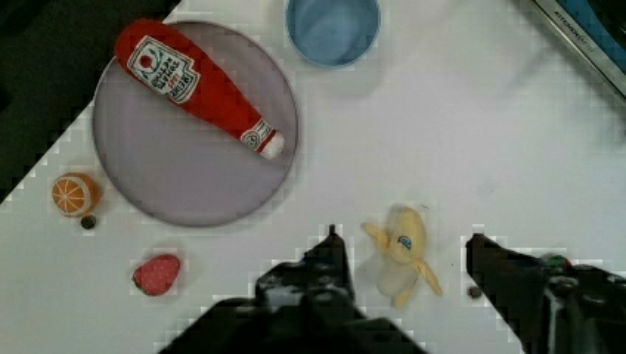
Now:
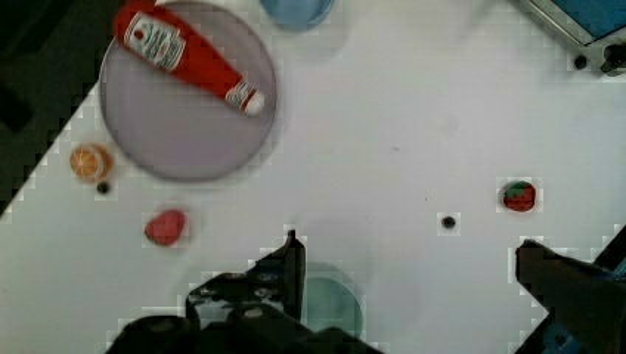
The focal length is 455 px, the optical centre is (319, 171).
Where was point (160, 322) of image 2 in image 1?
on the gripper
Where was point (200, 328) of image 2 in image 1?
on the gripper
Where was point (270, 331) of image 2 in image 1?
on the gripper
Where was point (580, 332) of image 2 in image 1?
on the gripper
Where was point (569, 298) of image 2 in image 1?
on the gripper
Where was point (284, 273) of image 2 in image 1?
on the gripper
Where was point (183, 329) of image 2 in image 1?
on the gripper
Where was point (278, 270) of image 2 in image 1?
on the gripper
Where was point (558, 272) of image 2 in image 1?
on the gripper
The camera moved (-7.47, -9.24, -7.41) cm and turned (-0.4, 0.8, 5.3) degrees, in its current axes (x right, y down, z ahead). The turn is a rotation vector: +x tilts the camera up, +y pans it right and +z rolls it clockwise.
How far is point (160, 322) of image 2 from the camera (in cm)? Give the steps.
Match in image 1: it moves with the camera, so can't triangulate
Depth by eye ≈ 9.8 cm
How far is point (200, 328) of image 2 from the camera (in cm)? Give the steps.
Match in image 1: it moves with the camera, so can't triangulate
Depth by eye ≈ 10.0 cm
